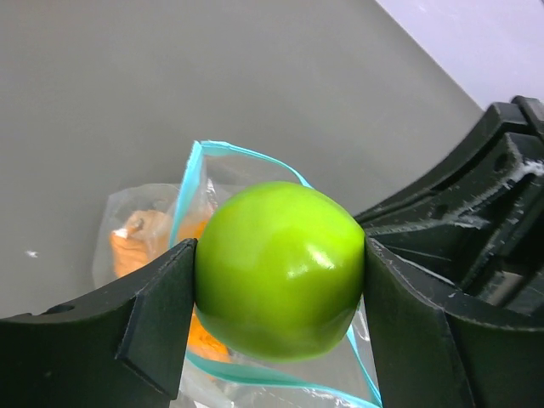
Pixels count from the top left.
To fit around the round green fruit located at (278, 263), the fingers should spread 7 cm.
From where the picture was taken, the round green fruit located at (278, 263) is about 12 cm away.
